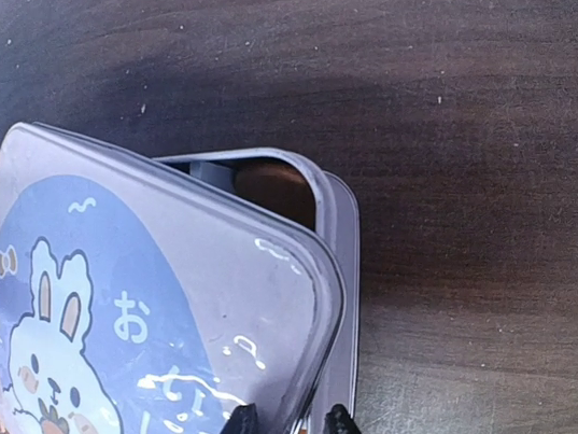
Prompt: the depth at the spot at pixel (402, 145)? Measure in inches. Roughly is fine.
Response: 6

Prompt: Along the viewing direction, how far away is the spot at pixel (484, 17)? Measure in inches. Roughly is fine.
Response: 5

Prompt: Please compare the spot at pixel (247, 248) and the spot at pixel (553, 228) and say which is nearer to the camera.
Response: spot at pixel (247, 248)

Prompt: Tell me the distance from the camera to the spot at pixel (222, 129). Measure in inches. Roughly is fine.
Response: 7

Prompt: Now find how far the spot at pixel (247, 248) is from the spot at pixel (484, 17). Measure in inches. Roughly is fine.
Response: 6

